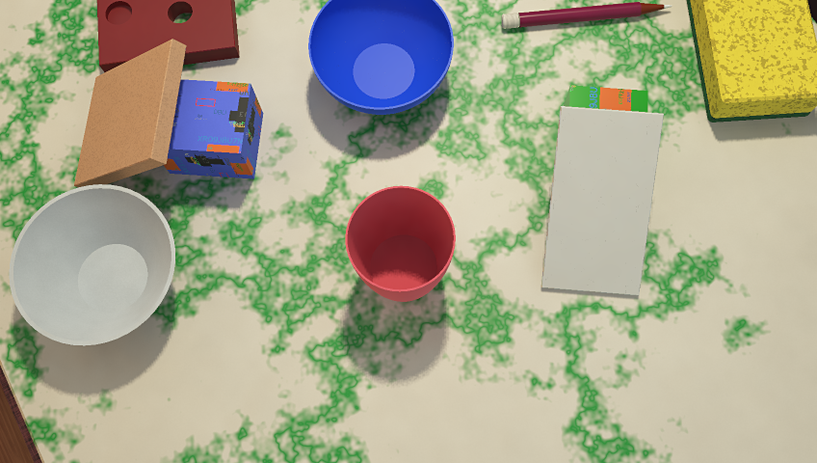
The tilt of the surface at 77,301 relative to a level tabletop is 51 degrees.
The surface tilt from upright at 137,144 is 50 degrees.
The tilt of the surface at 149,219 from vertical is 33 degrees.
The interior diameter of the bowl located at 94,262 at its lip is 0.097 m.
